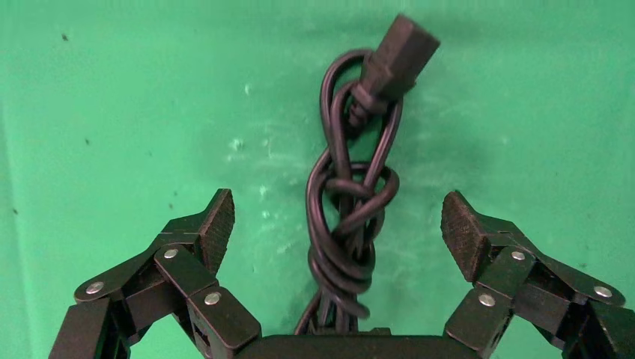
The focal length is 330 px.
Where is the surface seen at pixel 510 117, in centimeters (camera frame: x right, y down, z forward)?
(10.7, -3.7, 18.0)

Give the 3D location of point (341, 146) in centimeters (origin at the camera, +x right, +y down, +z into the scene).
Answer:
(1.2, -1.9, 16.5)

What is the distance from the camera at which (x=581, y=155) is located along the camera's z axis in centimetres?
18.3

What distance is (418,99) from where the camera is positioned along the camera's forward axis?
0.180 m

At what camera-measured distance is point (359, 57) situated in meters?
0.168

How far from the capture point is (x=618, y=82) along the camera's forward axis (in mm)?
173

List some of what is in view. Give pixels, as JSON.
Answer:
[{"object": "knotted power cord", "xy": [347, 247]}]

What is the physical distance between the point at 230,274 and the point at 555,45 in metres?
0.227

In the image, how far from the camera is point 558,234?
194mm

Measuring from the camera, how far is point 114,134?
192 mm

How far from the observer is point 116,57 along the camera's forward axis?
0.181 metres

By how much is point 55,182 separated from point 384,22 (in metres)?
0.218

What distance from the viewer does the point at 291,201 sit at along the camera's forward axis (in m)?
0.195

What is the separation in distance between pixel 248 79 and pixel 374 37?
0.072 metres

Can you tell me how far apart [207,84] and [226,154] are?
0.040 m
